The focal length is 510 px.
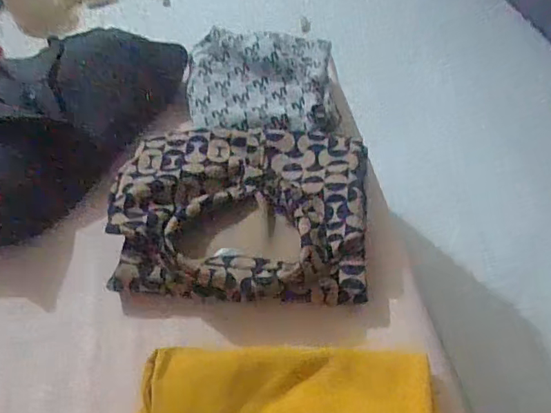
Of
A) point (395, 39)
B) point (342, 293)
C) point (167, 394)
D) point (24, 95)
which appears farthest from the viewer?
point (395, 39)

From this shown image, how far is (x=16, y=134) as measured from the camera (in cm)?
75.2

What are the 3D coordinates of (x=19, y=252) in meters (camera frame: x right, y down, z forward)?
(-0.360, 0.065, 0.717)

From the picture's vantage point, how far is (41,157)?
2.475ft

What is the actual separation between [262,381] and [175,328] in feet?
0.48

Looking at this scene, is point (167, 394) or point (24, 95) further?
point (24, 95)

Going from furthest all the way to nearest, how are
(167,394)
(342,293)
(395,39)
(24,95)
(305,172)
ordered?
(395,39), (24,95), (305,172), (342,293), (167,394)

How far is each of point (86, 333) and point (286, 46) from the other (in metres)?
0.55

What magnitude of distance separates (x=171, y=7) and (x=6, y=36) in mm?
663

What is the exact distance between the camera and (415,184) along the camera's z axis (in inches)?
79.62

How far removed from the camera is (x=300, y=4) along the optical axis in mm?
1937

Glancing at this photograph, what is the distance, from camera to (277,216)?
2.304 feet

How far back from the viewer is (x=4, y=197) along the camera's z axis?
72.9cm

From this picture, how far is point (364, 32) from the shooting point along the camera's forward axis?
198.9 centimetres

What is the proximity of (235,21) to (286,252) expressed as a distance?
1.60 meters

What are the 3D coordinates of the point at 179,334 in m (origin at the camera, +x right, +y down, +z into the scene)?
(-0.118, 0.158, 0.630)

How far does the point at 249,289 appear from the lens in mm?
618

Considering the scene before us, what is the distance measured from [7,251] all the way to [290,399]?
45.5 centimetres

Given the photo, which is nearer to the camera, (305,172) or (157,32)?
(305,172)

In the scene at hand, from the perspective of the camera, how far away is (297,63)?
0.84m

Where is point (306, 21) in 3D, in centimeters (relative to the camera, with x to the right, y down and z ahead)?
(12.0, -70.9, 194.9)

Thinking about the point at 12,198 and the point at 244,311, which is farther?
the point at 12,198

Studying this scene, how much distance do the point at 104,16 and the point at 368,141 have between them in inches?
47.23
